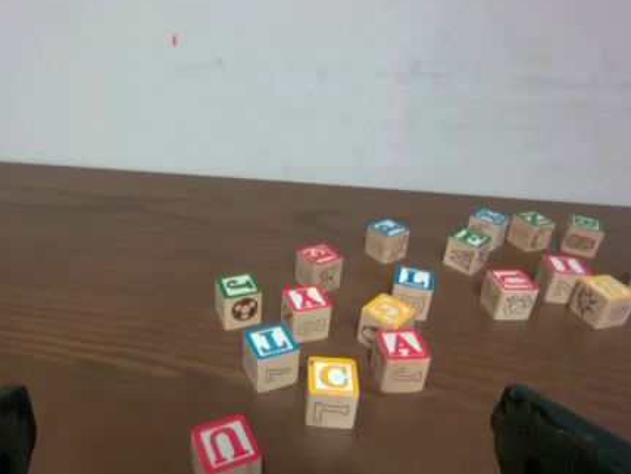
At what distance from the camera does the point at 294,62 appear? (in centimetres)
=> Approximately 55.8 centimetres
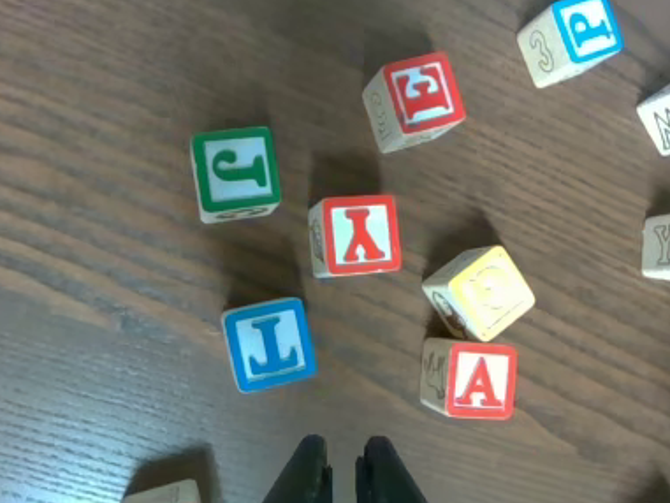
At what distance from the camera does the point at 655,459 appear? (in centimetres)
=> Approximately 28.2 centimetres
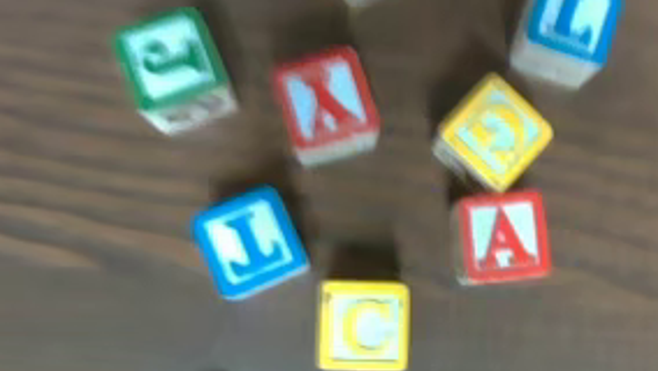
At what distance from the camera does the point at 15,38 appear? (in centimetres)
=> Approximately 30.3 centimetres
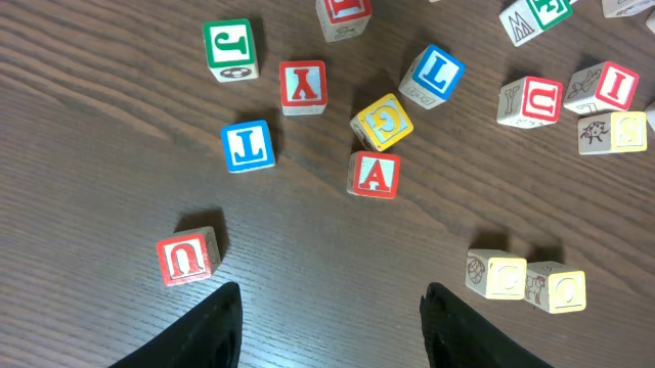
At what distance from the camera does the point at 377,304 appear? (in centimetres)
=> Approximately 25.8 centimetres
